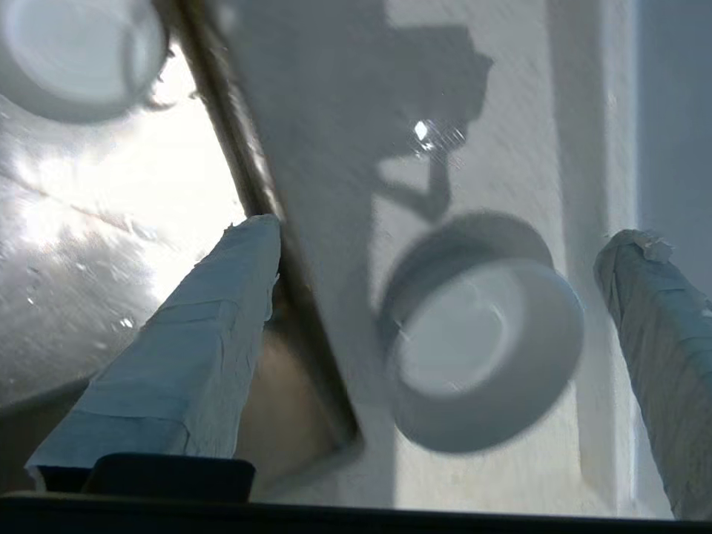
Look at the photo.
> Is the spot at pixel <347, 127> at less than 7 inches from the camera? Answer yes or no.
no
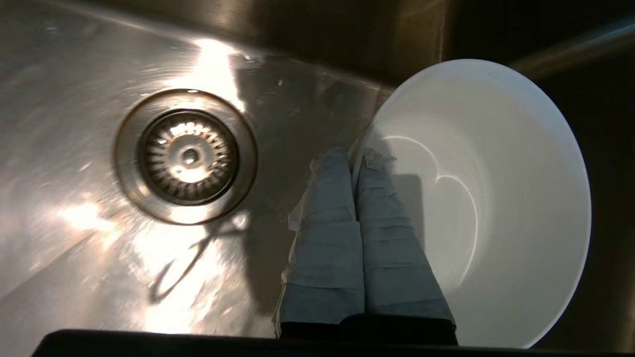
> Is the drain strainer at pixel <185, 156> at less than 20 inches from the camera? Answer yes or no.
yes
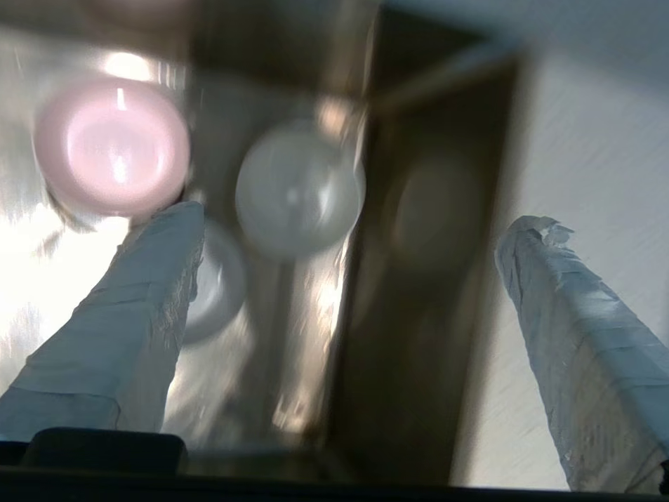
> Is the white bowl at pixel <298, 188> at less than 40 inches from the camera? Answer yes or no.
yes
